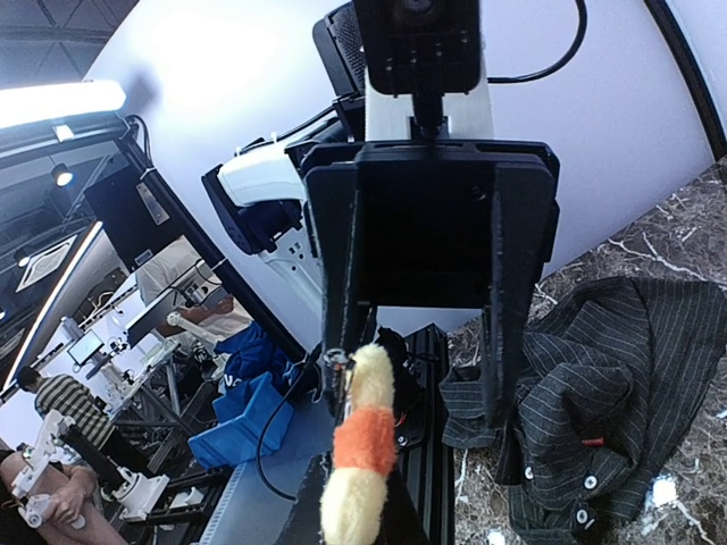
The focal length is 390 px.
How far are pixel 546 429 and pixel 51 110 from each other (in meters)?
0.798

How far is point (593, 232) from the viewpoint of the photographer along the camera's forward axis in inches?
24.48

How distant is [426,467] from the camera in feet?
1.539

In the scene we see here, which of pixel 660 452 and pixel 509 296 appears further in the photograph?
pixel 660 452

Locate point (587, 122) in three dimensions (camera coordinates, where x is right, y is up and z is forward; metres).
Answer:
(0.410, 0.265, 0.562)

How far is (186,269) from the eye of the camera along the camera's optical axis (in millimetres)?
1001

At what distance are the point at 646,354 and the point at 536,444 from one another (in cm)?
17.3

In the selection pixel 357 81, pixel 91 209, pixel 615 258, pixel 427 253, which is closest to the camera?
pixel 427 253

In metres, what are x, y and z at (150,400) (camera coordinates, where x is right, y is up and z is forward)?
(-1.892, -1.182, 3.165)

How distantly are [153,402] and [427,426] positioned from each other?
11.249 ft

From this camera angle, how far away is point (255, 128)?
0.674m

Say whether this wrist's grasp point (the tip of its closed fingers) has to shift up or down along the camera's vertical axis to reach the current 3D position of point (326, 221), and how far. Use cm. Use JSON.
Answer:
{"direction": "up", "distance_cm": 6.9}

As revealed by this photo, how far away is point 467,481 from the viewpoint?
40.4 cm

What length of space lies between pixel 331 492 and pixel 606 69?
2.486ft

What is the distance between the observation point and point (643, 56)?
1.631ft

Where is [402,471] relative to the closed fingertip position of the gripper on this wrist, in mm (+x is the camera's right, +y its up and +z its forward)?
(68, -224, 398)

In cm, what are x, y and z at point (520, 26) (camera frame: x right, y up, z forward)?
(28.3, 41.8, 52.7)

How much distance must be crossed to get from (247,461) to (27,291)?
5010 mm

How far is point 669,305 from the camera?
362 mm

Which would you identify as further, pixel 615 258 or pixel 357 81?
pixel 615 258

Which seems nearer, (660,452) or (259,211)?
(660,452)

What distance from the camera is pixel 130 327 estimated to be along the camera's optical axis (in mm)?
857

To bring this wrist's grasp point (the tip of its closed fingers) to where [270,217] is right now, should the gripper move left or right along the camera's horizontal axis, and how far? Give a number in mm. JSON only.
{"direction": "left", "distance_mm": 103}

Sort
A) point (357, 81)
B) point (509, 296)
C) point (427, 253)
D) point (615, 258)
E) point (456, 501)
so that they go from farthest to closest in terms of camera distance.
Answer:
point (615, 258) > point (456, 501) > point (357, 81) > point (427, 253) > point (509, 296)

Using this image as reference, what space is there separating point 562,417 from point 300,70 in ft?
2.113

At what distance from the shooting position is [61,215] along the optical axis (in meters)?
3.849

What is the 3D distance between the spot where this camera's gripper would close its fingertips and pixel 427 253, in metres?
0.087
